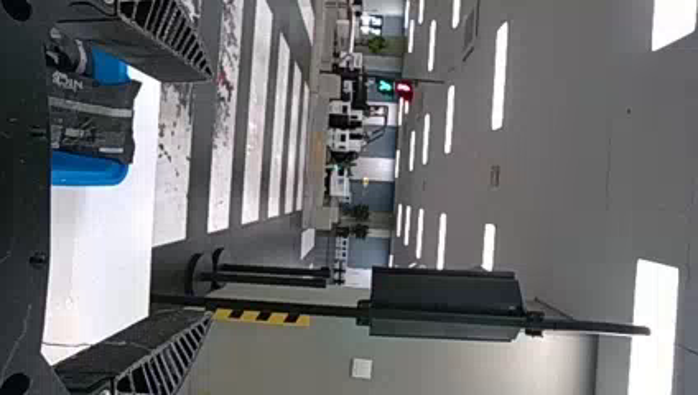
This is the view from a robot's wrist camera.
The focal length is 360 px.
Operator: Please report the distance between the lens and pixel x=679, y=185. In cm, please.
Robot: 179.9 centimeters
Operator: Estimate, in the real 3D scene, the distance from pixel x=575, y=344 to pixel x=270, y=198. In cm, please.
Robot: 321.9 centimeters
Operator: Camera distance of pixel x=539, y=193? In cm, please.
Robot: 322.5 centimeters
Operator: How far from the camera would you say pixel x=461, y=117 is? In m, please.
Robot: 5.880 meters
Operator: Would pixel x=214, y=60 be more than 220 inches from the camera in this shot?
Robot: No
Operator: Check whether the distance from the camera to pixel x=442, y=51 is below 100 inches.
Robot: No
